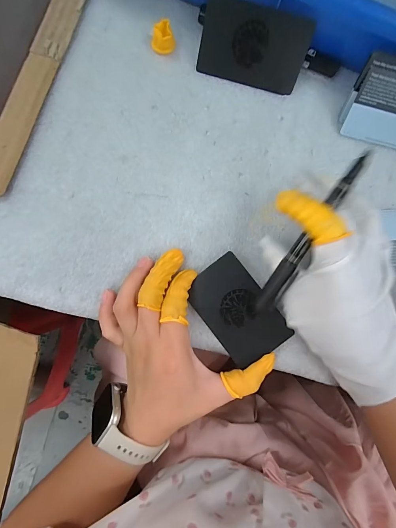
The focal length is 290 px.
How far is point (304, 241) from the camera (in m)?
0.203
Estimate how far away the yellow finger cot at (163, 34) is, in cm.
25.2
